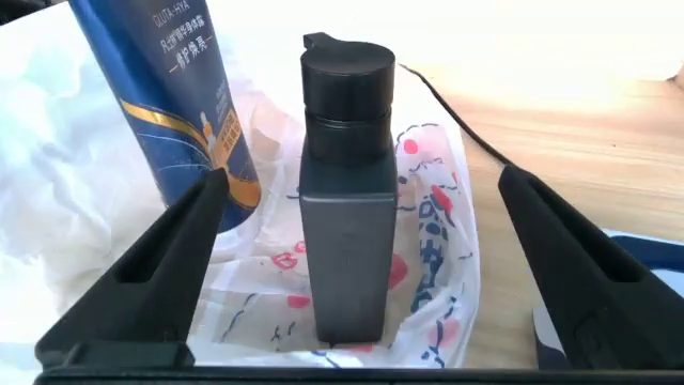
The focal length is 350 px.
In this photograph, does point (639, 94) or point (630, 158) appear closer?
point (630, 158)

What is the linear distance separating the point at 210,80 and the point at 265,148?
0.409 ft

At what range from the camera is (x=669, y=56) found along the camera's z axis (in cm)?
38.7

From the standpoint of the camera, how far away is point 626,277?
0.078m

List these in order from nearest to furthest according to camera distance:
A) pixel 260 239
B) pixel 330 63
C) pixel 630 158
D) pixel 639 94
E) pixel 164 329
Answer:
1. pixel 164 329
2. pixel 330 63
3. pixel 260 239
4. pixel 630 158
5. pixel 639 94

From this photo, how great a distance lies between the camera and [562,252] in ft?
0.290

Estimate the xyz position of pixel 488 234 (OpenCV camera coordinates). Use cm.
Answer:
(10.3, 2.9, 24.1)

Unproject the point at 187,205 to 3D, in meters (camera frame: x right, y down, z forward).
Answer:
(-0.044, 0.004, 0.099)

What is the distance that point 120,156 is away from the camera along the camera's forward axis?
0.639 feet

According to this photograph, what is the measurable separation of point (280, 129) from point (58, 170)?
156 millimetres

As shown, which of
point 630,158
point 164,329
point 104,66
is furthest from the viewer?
point 630,158

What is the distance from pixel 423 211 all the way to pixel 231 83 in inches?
6.56

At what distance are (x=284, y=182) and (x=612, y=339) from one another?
0.744 ft

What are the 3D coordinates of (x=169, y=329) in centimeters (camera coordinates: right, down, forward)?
(-3.8, 3.1, 7.8)

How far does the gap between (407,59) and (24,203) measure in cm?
42.6

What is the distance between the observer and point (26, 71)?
0.145 metres

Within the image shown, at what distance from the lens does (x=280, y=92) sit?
25.7 cm

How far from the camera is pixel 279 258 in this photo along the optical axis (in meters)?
0.212

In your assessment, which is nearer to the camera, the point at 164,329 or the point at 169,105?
the point at 164,329

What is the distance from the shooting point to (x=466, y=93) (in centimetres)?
42.0

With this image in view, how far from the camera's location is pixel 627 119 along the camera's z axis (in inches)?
14.38

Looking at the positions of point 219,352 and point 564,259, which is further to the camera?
point 219,352

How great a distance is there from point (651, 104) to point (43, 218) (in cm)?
54.6
